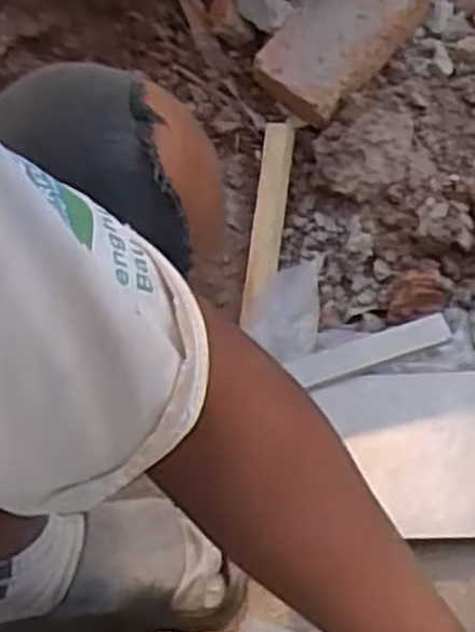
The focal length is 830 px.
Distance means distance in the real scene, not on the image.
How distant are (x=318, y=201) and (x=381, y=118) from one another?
0.108m

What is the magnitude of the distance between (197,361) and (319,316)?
0.530 m

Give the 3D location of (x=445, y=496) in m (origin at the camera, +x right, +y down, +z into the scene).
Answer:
(0.171, 0.148, 0.676)

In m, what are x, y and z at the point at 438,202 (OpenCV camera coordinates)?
(0.210, -0.119, 0.845)

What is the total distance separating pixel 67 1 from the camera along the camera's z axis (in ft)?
2.835

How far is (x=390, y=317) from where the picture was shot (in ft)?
2.661

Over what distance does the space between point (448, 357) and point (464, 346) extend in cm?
2.9

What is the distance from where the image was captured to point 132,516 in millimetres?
709

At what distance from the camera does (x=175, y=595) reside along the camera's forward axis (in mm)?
657

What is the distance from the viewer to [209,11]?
0.891 meters

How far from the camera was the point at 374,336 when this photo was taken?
78.4cm

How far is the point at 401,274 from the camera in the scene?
2.747ft

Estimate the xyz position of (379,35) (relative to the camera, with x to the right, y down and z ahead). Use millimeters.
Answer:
(146, -290, 834)

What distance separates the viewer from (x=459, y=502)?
0.671 metres

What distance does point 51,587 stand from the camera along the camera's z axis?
64.5 cm

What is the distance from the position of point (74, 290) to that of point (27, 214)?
2.8cm
